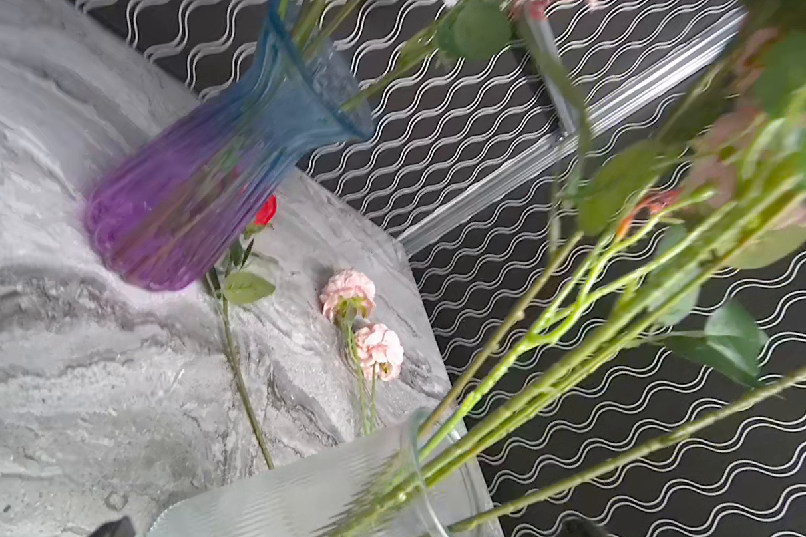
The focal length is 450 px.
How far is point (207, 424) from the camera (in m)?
0.36
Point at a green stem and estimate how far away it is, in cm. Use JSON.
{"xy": [464, 524], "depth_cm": 20.8}
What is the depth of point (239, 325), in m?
0.45
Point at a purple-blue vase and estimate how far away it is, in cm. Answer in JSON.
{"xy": [171, 207], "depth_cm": 32.3}
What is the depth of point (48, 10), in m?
0.43
